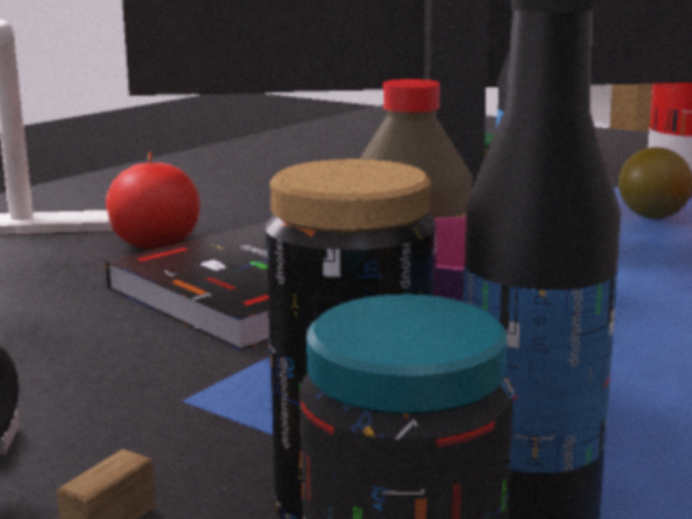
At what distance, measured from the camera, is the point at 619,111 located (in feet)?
8.732

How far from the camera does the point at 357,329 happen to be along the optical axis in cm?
29.2

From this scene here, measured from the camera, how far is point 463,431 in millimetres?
272

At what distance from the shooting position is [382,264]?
35.5 centimetres

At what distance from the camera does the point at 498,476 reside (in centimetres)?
28.7

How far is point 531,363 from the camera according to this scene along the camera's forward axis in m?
0.360

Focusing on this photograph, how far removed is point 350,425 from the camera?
0.899 ft

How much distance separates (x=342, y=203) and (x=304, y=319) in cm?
4.8

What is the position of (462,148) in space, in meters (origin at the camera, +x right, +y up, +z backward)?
(0.112, 0.107, -0.916)

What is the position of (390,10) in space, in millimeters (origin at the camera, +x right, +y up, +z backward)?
(42, 233, -893)

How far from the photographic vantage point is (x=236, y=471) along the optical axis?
18.02 inches

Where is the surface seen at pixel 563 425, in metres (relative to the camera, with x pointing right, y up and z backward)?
(0.083, -0.064, -0.368)

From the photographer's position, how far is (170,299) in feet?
2.110
